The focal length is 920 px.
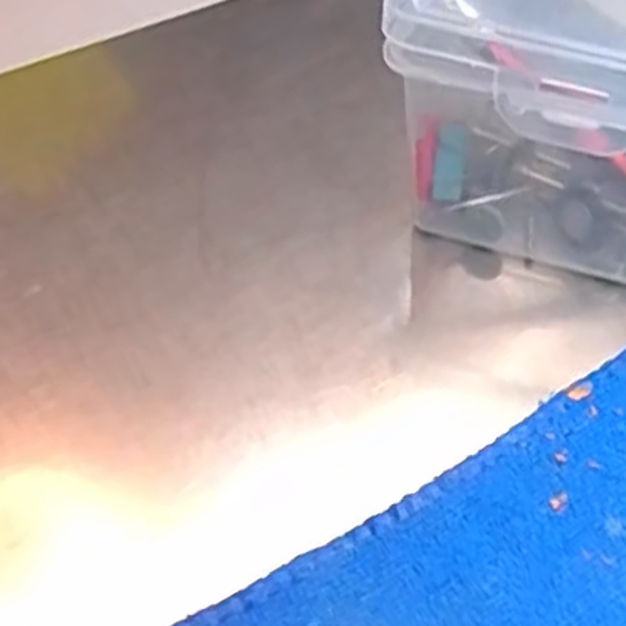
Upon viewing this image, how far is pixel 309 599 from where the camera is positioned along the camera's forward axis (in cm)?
17.5

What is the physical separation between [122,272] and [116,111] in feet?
0.222

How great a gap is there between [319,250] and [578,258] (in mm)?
66

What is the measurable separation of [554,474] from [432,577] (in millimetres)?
34

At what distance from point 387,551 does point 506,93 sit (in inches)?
3.76

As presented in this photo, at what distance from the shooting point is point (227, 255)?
9.61 inches

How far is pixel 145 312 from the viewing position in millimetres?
233

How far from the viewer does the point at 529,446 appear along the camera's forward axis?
190 mm

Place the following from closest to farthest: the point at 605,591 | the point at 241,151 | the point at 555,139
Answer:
1. the point at 605,591
2. the point at 555,139
3. the point at 241,151

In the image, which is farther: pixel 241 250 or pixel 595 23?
pixel 241 250

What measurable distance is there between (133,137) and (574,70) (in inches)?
5.52

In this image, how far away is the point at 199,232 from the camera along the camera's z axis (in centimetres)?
25.0

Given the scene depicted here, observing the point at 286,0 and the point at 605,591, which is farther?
the point at 286,0

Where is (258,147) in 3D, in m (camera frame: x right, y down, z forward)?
(-0.016, -0.048, 0.269)

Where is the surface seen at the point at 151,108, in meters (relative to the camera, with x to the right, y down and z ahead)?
(-0.048, -0.062, 0.283)

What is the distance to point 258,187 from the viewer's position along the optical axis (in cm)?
25.8

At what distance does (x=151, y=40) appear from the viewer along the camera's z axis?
316mm

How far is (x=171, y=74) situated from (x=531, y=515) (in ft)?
0.608

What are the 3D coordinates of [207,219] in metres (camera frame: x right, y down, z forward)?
(-0.028, -0.025, 0.252)

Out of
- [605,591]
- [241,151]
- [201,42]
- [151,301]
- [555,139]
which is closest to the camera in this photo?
[605,591]

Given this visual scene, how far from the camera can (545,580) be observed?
17.3 centimetres

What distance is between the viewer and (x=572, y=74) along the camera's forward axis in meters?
0.181

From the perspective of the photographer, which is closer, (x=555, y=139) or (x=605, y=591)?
(x=605, y=591)
